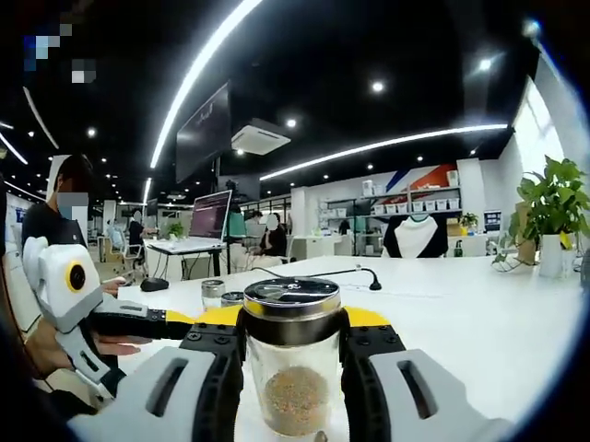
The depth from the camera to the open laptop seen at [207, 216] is 0.91 metres.
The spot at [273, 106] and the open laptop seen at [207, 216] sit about 2.75 metres from each other.
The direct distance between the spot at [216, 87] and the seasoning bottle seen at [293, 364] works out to 3.19 metres.
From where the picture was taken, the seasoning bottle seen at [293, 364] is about 0.08 metres away.
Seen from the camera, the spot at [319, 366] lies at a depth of 0.08 metres.
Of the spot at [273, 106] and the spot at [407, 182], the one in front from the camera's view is the spot at [273, 106].
